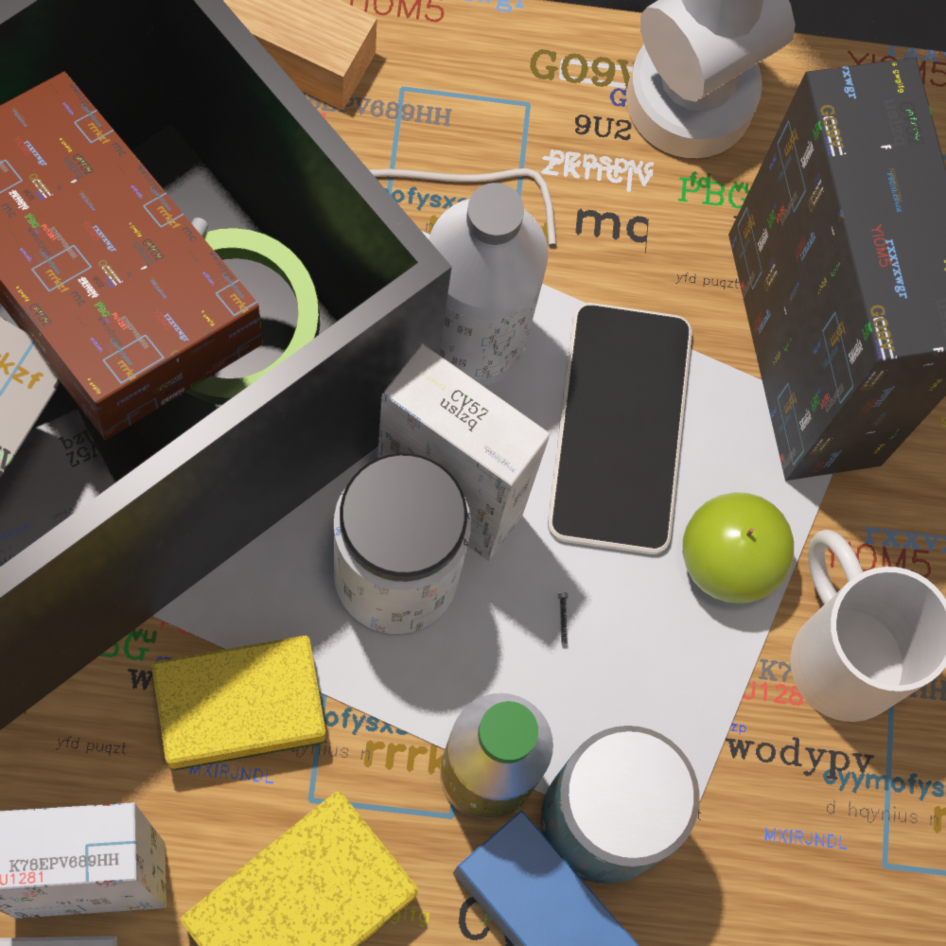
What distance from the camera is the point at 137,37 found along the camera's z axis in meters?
1.12

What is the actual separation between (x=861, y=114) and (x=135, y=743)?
1.762 ft

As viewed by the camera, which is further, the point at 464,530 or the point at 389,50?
the point at 389,50

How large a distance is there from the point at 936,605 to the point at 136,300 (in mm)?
470

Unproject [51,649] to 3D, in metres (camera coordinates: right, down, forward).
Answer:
(-0.228, 0.096, 1.059)

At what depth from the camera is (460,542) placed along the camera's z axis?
1.03 meters

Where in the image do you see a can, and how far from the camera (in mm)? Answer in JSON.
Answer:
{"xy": [621, 804], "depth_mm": 1026}

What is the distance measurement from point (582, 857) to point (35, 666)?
1.030 ft

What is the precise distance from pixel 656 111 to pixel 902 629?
1.171 feet

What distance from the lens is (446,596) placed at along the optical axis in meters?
1.11

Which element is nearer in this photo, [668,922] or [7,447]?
[7,447]

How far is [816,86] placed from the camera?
3.403ft

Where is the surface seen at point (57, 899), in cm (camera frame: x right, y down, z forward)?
(-21.3, 21.8, 100.1)

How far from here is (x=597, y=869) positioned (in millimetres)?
1062

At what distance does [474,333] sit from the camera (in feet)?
3.66

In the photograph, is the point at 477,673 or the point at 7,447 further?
the point at 477,673

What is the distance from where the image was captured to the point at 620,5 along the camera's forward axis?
6.899ft

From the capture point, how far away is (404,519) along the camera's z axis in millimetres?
1034
